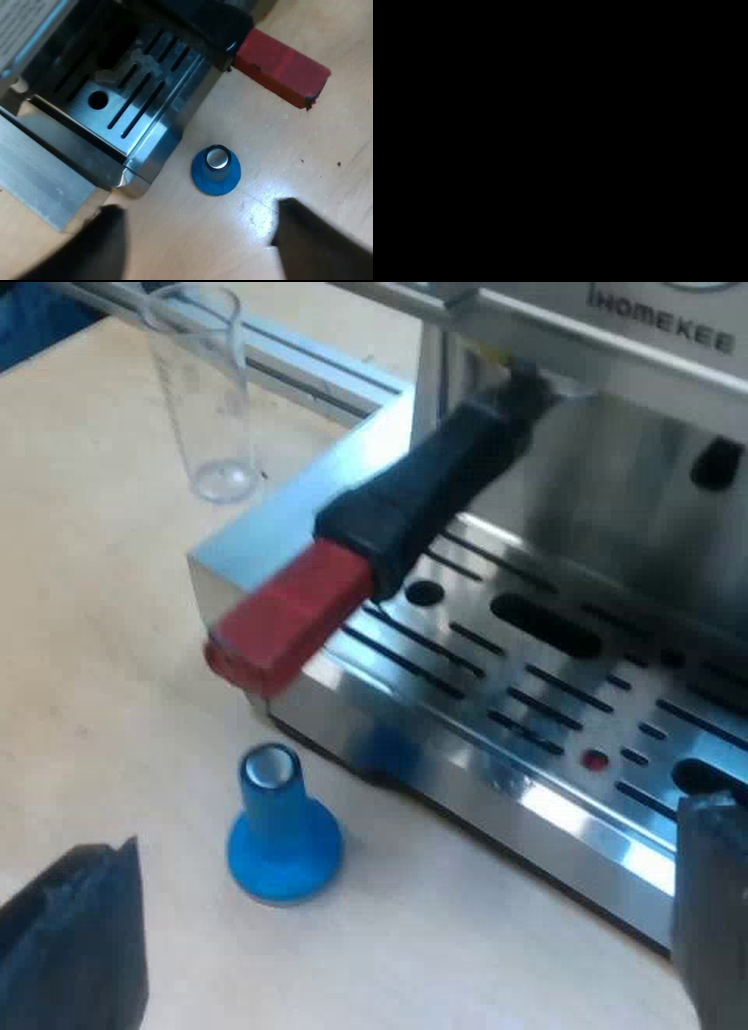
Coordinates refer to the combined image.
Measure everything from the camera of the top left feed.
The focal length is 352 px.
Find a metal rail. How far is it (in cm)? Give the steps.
Position in the image: (35, 186)
Endpoints: (16, 197), (49, 153)
Size in pixels = √((49 - 16)² + (197 - 153)²) = 55 px
Real size ≈ 4.9 cm
Depth = focal length × real size / size in pixels = 352 × 4.9 / 55 = 31.4 cm
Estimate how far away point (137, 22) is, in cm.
35.3
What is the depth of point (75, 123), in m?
0.33
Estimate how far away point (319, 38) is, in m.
0.40
